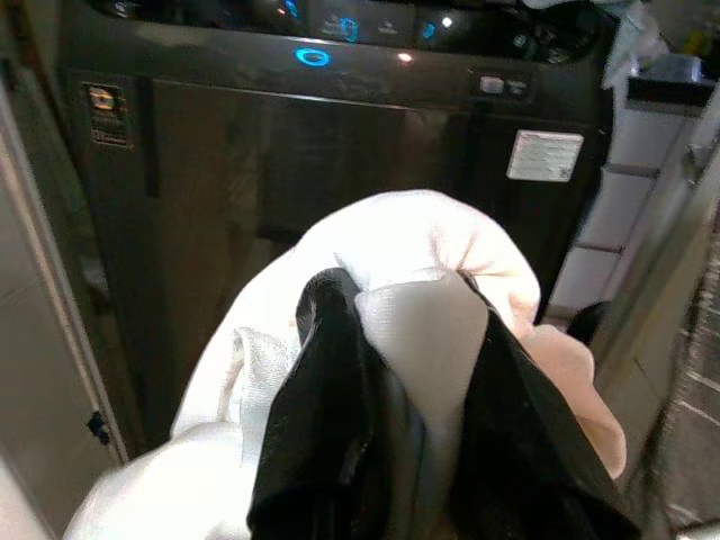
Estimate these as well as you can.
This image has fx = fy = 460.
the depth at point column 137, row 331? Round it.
approx. 54 cm
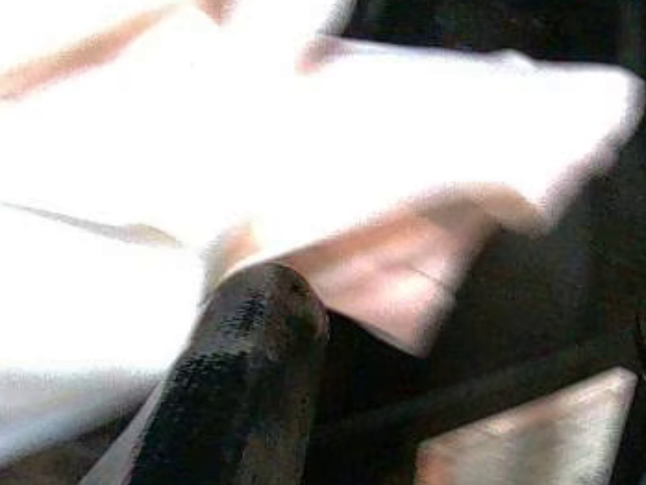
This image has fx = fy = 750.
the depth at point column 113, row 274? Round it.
approx. 11 cm
